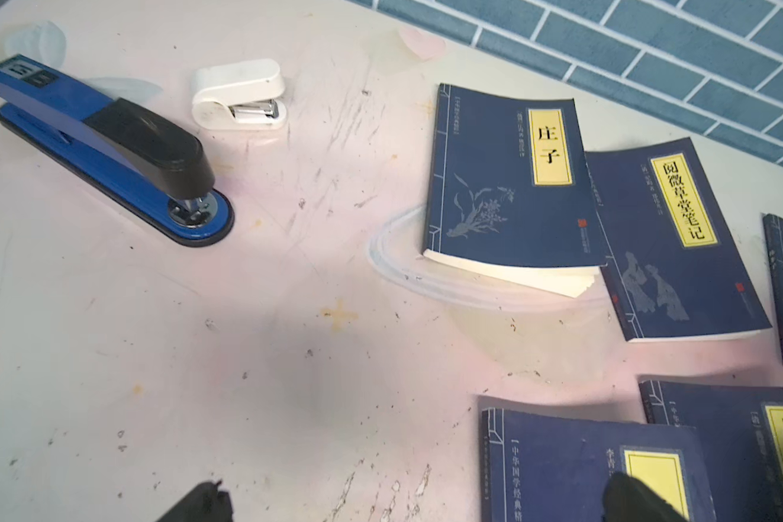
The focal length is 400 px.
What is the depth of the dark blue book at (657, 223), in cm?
35.4
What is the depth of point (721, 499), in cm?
25.9
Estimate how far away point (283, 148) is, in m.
0.304
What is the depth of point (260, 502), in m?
0.199
